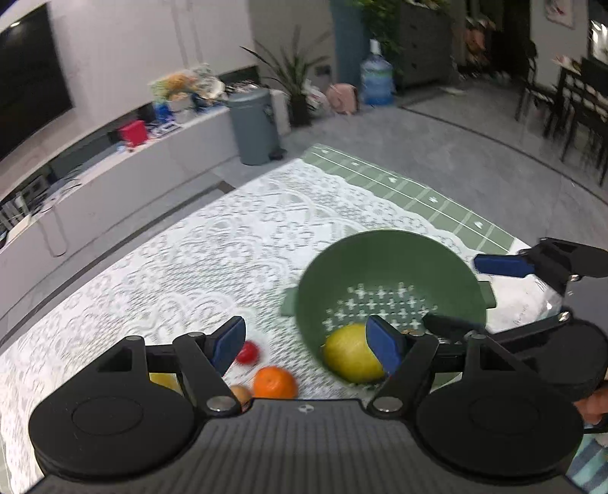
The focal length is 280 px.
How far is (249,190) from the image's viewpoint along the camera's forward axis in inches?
22.24

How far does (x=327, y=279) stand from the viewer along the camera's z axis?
0.323m

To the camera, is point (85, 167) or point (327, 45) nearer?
point (85, 167)

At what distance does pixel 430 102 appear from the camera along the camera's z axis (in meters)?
2.161

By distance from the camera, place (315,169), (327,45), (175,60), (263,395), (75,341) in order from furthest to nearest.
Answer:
(327,45) > (175,60) > (315,169) > (75,341) > (263,395)

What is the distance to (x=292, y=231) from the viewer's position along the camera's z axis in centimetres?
46.2

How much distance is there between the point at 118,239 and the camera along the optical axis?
123.4cm

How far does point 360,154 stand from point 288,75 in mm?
793

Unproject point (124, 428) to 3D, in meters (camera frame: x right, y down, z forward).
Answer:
(-0.039, 0.038, 0.043)

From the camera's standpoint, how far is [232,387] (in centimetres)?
27.0

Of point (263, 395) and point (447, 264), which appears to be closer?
point (263, 395)

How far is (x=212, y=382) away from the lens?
70 mm

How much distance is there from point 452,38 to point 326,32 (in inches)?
71.35

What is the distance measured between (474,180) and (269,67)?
1464 mm

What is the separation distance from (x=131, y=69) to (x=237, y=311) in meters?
1.586

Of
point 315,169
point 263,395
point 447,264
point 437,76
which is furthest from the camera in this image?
point 437,76

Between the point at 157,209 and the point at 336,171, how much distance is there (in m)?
1.159

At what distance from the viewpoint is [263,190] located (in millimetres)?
559

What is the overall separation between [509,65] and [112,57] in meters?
5.140

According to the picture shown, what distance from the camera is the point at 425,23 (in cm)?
191.6

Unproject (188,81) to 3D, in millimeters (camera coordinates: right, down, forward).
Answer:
(-685, -1002, 1331)

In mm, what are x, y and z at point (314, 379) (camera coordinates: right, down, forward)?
(10, 137, 290)
